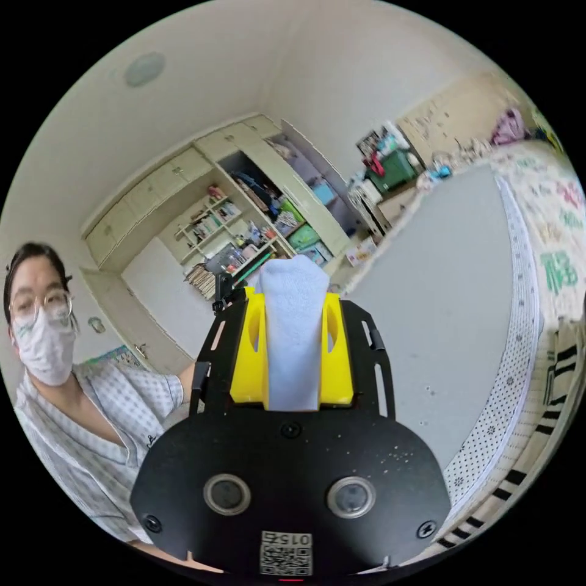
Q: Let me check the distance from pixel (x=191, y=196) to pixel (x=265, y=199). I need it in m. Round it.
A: 1.75 m
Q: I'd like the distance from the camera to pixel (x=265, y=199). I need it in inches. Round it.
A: 120 in
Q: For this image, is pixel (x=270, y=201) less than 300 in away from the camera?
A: yes
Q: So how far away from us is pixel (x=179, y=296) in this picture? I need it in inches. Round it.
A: 137 in
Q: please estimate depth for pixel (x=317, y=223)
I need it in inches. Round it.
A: 133 in
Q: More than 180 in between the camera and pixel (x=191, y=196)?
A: no
